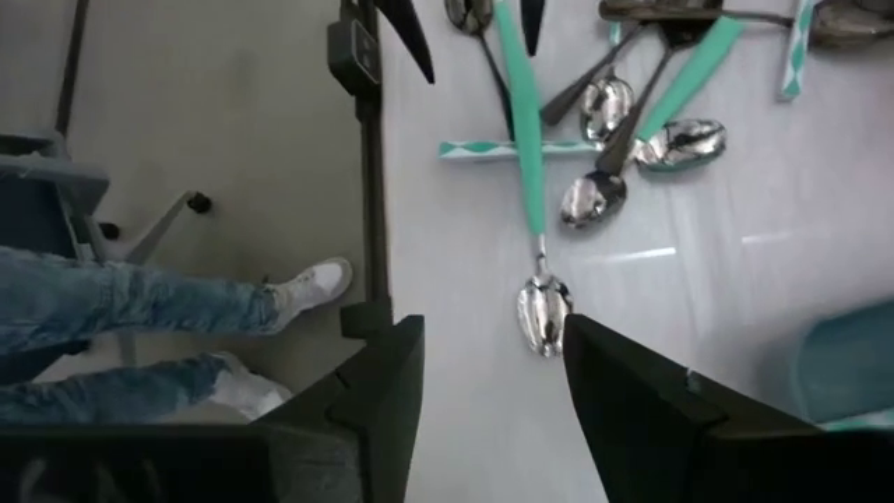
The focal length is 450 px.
which direction should the robot hand go, and how much, to face the white-and-teal patterned handle at 796,55 straight on
I need it in m. Count right and down as positive.
0.229, -0.075
Tell me how much farther the gripper must advance to line up with the white-and-teal patterned handle at 796,55. I need it in m.
0.241
